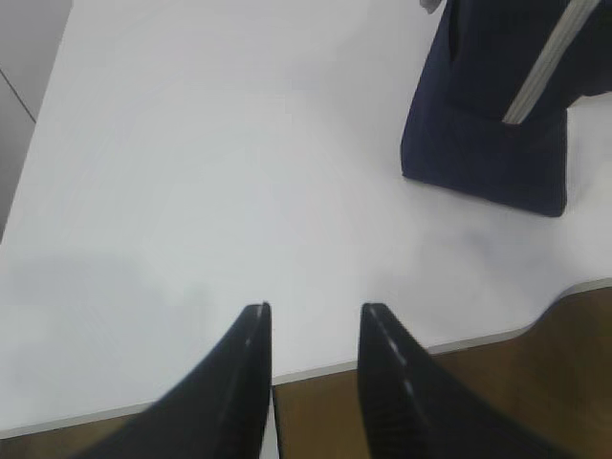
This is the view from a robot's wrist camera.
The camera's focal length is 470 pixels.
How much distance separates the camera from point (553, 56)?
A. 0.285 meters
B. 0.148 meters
A

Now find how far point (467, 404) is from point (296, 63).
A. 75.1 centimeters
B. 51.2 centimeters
B

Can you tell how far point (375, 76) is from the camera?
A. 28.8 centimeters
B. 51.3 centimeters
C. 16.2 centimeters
B

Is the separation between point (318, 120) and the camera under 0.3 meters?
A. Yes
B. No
B

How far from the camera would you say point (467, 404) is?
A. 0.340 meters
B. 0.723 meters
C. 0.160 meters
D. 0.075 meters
D

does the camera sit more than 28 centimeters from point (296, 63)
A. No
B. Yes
B

